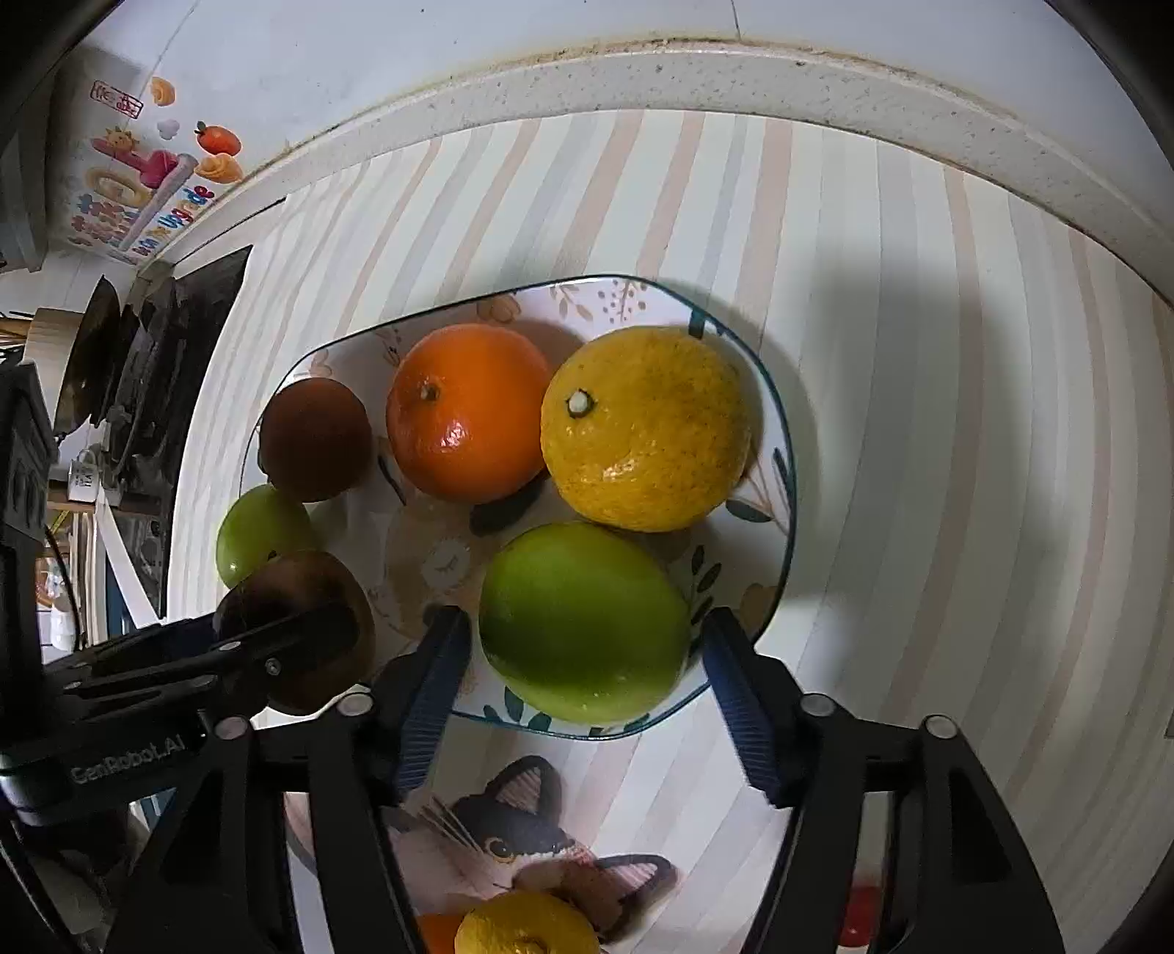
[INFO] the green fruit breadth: 6 centimetres
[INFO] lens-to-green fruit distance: 10 centimetres
